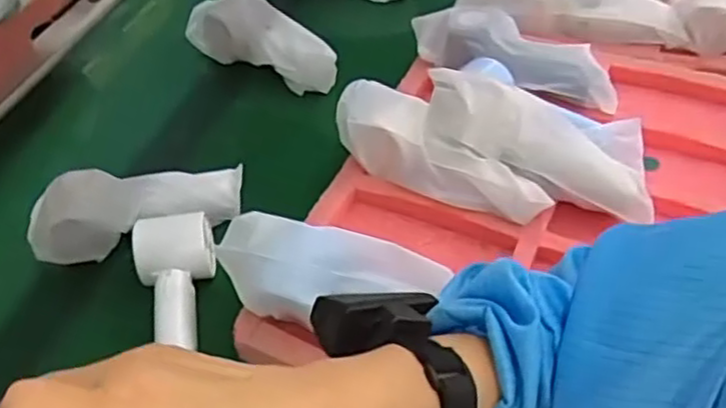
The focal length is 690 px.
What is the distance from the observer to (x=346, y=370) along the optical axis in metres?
0.32

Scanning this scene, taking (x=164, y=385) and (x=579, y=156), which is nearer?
(x=164, y=385)

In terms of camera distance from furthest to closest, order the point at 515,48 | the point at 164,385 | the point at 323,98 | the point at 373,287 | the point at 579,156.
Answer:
the point at 323,98 → the point at 515,48 → the point at 579,156 → the point at 373,287 → the point at 164,385

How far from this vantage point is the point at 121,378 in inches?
10.18

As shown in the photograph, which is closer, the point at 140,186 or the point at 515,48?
the point at 140,186

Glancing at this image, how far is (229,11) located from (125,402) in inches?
22.14

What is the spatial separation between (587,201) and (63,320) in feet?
1.39

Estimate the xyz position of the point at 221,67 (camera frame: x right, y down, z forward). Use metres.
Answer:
(-0.157, -0.150, 0.765)

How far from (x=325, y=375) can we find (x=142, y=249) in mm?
263

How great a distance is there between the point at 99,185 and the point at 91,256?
0.06m

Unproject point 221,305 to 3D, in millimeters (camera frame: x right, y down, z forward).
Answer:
(-113, 82, 540)

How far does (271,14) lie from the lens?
2.382ft

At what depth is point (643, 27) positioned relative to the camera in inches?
27.66

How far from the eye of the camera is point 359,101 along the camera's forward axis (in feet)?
1.88

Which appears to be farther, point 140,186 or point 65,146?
point 65,146

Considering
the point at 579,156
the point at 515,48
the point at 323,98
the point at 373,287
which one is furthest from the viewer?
the point at 323,98

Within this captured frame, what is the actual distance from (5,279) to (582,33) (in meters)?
0.65

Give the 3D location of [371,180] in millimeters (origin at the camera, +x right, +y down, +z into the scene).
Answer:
(6, -18, 570)

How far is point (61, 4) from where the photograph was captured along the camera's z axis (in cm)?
81.1

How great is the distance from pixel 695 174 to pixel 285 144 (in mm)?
392

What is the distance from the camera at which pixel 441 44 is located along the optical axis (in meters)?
0.66

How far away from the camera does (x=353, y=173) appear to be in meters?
0.58

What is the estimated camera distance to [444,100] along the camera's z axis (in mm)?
566
